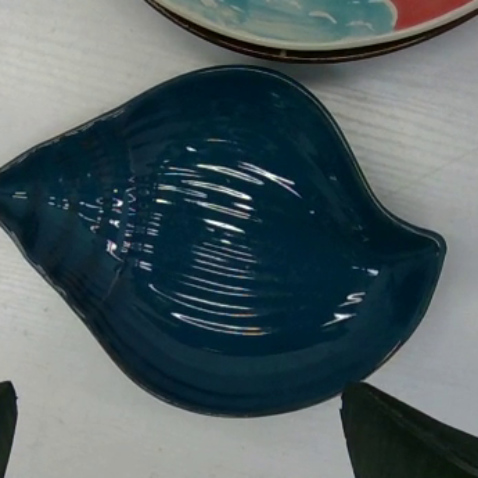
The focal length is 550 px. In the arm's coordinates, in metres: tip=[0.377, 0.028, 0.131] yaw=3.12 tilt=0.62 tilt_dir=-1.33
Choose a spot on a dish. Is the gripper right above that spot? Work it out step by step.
Dish: at (218, 239)
Spot straight below the gripper: (222, 303)
Error right in the picture ≈ -0.003 m
Error up in the picture ≈ 0.029 m
Picture right, in the arm's axes = (cos(yaw), sin(yaw)) = (cos(3.12), sin(3.12)) = (-1.000, 0.022)
Picture up, in the arm's axes = (-sin(yaw), cos(yaw)) = (-0.022, -1.000)
Move = error right · picture right + error up · picture up = -0.003 · (-1.000, 0.022) + 0.029 · (-0.022, -1.000) = (0.002, -0.029) m
Goal = tip + move = (0.377, 0.028) + (0.002, -0.029) = (0.379, -0.001) m
Length of the move = √(0.002² + (-0.029)²) = 0.029 m
Lined up (within 0.02 m)? 0.029 ≥ 0.02, so no
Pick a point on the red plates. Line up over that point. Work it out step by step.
Red plates: at (329, 10)
Spot straight below the gripper: (222, 303)
Error right in the picture ≈ 0.041 m
Error up in the picture ≈ 0.116 m
Picture right, in the arm's axes = (cos(yaw), sin(yaw)) = (cos(3.12), sin(3.12)) = (-1.000, 0.022)
Picture up, in the arm's axes = (-sin(yaw), cos(yaw)) = (-0.022, -1.000)
Move = error right · picture right + error up · picture up = 0.041 · (-1.000, 0.022) + 0.116 · (-0.022, -1.000) = (-0.044, -0.115) m
Goal = tip + move = (0.377, 0.028) + (-0.044, -0.115) = (0.333, -0.087) m
Length of the move = √((-0.044)² + (-0.115)²) = 0.123 m
Already lined up (within 0.02 m)? 0.123 ≥ 0.02, so no
